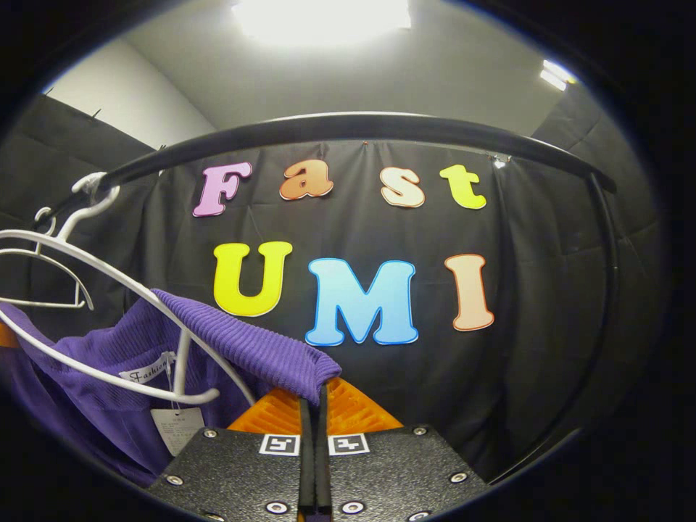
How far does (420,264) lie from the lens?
77.6 centimetres

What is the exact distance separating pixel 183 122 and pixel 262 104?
2.567 feet

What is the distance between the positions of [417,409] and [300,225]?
2.783 feet

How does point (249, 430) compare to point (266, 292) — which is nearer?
point (249, 430)

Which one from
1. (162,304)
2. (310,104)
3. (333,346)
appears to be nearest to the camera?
(162,304)

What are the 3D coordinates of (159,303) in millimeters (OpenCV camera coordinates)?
(-123, 32, 114)

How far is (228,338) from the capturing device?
0.367 ft

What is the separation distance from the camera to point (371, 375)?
2.085 ft

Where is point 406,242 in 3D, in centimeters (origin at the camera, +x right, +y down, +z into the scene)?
(20.9, -7.4, 80.8)

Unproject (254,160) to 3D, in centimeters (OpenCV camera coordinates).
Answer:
(-44.9, -57.6, 98.9)

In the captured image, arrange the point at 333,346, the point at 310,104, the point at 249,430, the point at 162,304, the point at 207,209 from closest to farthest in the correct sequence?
the point at 249,430, the point at 162,304, the point at 333,346, the point at 207,209, the point at 310,104

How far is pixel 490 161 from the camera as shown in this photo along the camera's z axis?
0.986 metres

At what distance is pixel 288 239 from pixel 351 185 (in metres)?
0.358

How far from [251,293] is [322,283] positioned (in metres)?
0.254

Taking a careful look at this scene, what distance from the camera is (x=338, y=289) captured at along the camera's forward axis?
29.19 inches

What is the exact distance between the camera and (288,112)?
6.053 ft

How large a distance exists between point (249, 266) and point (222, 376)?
27.21 inches

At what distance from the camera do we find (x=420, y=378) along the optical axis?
62.9cm

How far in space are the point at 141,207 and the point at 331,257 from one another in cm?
106.3

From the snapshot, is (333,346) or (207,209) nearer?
(333,346)

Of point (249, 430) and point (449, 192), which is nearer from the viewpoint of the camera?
point (249, 430)

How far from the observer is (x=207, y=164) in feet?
3.099

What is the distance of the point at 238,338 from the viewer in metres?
0.115
